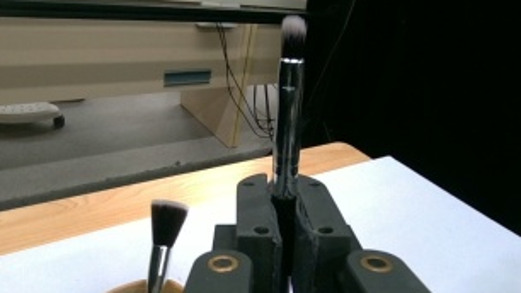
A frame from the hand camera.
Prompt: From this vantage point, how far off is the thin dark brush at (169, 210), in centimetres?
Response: 24.8cm

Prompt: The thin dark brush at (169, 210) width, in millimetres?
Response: 20mm

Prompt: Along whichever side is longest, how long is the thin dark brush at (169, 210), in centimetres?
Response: 3.0cm

